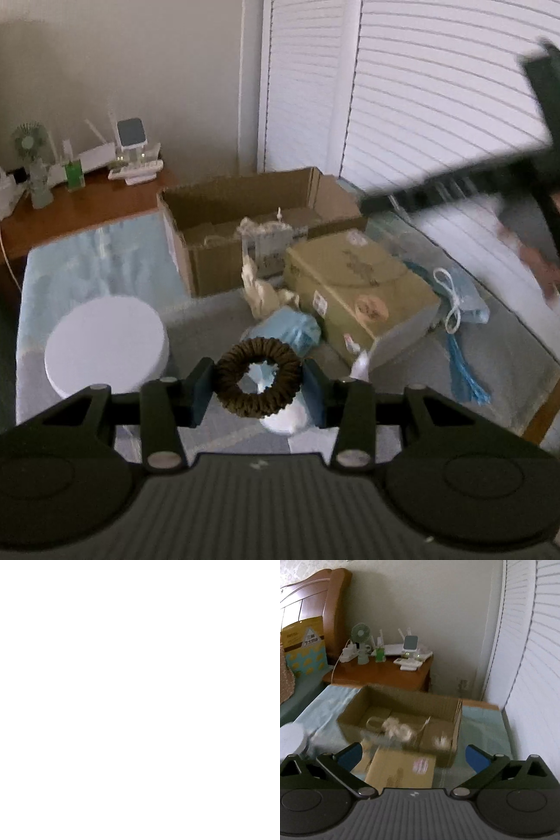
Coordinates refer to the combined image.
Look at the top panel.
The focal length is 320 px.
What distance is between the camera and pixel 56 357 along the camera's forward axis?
0.604 feet

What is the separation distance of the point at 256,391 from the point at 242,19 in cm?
99.6

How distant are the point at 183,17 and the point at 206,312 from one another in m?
0.87

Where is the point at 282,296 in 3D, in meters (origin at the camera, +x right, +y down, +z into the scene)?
(0.002, 0.016, 0.319)

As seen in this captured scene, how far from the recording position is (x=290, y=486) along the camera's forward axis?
51 millimetres

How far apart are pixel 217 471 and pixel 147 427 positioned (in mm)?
25

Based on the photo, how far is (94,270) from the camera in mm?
354

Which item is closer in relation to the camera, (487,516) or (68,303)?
(487,516)

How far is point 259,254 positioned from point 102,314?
0.548ft

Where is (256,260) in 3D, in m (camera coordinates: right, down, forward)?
(-0.024, -0.020, 0.334)

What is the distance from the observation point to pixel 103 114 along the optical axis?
0.73m

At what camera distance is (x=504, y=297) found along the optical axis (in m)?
0.37

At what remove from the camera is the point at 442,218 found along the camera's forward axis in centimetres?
44.7

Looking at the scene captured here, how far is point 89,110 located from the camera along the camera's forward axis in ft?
2.28

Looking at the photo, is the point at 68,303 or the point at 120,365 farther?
the point at 68,303

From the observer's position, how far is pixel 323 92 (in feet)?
2.09

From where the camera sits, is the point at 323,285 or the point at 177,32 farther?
the point at 177,32
